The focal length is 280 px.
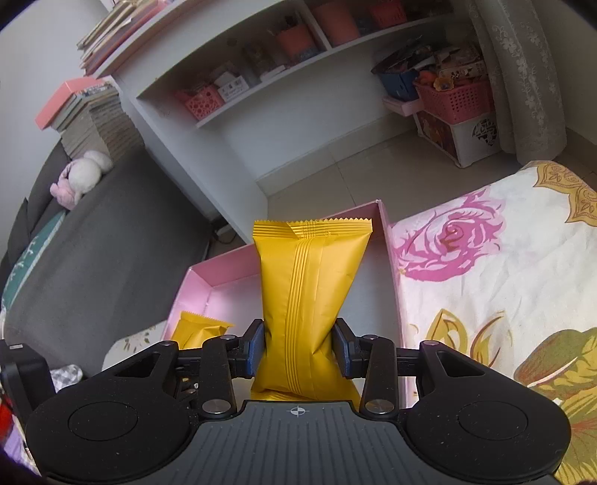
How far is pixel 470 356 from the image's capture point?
0.162 metres

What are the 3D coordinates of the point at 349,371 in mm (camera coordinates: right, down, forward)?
(18, 40, 92)

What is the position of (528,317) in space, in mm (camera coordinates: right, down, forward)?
(168, 44, 150)

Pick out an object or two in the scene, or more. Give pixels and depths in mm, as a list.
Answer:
- flowered cloth (485, 284): 187 mm

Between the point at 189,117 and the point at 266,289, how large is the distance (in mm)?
841

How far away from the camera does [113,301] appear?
0.570 metres

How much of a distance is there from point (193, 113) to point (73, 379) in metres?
0.806

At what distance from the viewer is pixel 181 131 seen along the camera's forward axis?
0.678 metres

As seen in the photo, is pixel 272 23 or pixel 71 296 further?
pixel 272 23

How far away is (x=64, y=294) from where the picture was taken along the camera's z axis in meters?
0.441

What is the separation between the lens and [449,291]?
0.202 m

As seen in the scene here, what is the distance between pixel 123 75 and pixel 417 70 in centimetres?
81.2

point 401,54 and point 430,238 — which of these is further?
point 401,54

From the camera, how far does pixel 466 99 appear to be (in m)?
0.560

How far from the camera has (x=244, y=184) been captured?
3.245ft

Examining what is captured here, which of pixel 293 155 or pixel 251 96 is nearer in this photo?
pixel 251 96

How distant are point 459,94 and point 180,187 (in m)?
1.049

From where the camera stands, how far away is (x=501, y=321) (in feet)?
0.530
